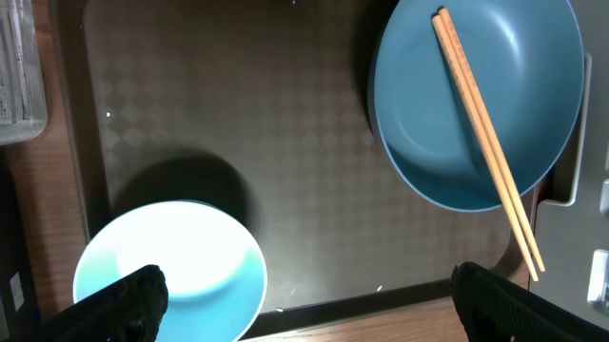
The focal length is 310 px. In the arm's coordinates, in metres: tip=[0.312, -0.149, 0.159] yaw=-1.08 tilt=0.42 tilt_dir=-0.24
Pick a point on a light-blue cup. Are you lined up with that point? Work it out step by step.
Light-blue cup: pixel (178, 236)
Going straight down, the gripper lands at: (247, 183)
Offset right in the image ≈ -0.054 m
Offset up in the image ≈ -0.039 m
Image right, in the arm's axes = (cos(yaw), sin(yaw)) = (cos(-1.08), sin(-1.08)) = (0.471, -0.882)
Image up, in the arm's axes = (-sin(yaw), cos(yaw)) = (0.882, 0.471)
Move = offset right * image right + offset up * image up = -0.054 * (0.471, -0.882) + (-0.039) * (0.882, 0.471) = (-0.060, 0.029) m
Goal = tip + move = (0.312, -0.149) + (-0.060, 0.029) = (0.252, -0.120) m
Distance to move = sqrt((-0.060)^2 + 0.029^2) = 0.067 m
Lined up (within 0.02 m)? 0.067 >= 0.02, so no
